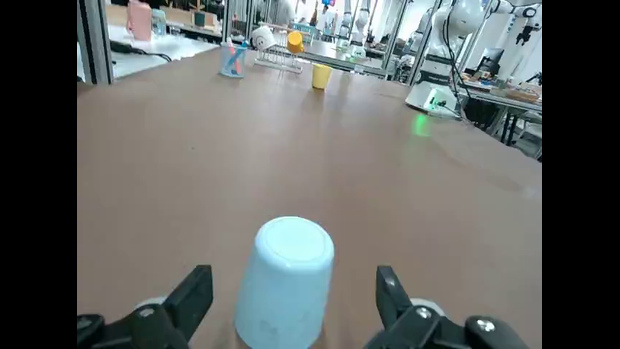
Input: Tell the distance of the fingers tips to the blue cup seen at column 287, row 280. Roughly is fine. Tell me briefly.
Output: About 32mm.
